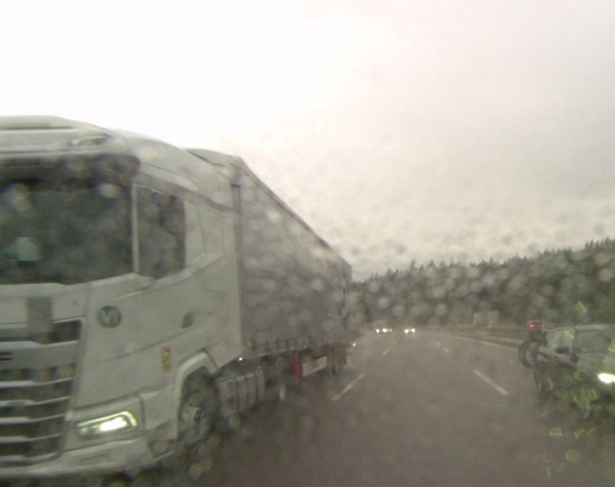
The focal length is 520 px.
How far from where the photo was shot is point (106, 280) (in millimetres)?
5108

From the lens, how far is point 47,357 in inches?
191

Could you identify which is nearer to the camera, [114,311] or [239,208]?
[114,311]

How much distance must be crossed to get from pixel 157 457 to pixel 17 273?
2153 mm

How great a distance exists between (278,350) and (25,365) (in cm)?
498

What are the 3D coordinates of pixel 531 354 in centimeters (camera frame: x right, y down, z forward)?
(490, 236, 1053)

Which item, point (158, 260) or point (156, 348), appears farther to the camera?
point (158, 260)

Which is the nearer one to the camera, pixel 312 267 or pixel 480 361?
pixel 312 267

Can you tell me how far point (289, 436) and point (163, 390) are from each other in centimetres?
310

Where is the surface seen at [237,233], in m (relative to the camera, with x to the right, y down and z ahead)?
(-0.94, -0.10, 8.02)

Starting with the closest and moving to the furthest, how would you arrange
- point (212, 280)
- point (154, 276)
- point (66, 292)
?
point (66, 292), point (154, 276), point (212, 280)

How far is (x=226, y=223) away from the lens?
7576mm

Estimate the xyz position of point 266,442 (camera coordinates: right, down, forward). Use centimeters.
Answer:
(-60, 295, 764)

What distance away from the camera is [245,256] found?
8.11 metres

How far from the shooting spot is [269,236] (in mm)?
9581

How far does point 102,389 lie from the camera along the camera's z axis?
4.81 m

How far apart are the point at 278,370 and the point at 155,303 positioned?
4.45 m

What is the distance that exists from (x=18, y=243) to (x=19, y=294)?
8.53 ft

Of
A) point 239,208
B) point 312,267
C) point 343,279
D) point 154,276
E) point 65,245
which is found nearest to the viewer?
point 154,276

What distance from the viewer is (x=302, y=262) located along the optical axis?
469 inches

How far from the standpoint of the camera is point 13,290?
5247 mm

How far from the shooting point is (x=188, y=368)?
596 centimetres

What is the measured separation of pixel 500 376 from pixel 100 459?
12.8 m
